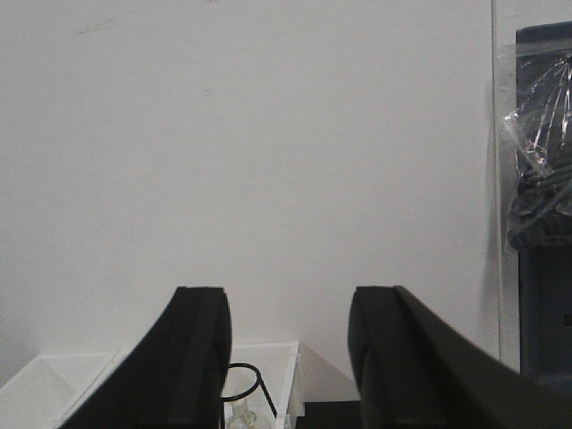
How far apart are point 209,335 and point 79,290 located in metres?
0.764

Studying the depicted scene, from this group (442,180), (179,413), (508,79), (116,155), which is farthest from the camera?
(116,155)

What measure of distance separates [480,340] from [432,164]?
0.954ft

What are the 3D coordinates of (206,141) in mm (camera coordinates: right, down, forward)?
(-123, -93, 682)

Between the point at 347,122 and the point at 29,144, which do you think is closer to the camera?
the point at 347,122

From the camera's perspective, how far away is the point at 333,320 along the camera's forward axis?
724mm

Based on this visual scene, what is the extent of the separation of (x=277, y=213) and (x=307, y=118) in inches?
6.09

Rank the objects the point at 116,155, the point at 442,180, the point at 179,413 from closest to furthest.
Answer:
the point at 179,413 < the point at 442,180 < the point at 116,155

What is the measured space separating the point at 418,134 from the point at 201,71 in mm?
333

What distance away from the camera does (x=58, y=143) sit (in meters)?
0.709

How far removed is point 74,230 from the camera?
2.434 feet

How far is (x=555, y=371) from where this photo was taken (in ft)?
2.177

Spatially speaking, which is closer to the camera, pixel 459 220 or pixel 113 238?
pixel 459 220

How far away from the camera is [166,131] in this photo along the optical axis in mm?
685

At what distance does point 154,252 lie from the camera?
0.734 metres

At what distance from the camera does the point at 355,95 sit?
64.1cm

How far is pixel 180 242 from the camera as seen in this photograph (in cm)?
72.5

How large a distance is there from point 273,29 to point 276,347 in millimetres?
501

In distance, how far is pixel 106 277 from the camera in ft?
2.477

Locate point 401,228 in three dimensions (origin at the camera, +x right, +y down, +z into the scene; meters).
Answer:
(0.178, 0.041, 0.677)

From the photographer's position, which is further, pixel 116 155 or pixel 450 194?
pixel 116 155

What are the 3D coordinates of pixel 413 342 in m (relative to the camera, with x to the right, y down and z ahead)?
(0.026, 0.029, 0.091)

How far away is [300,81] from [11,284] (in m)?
0.612
